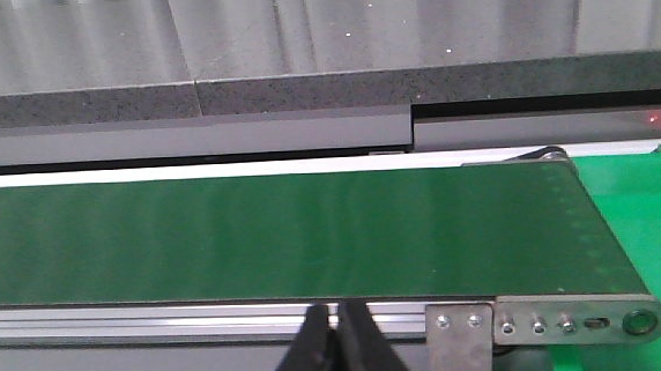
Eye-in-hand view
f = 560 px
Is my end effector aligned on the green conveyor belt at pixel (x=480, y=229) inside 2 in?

no

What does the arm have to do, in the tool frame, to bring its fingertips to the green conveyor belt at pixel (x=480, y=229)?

3.5 in right, 2.8 in down, 8.4 in forward

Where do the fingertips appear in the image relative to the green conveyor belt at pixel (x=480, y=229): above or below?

below

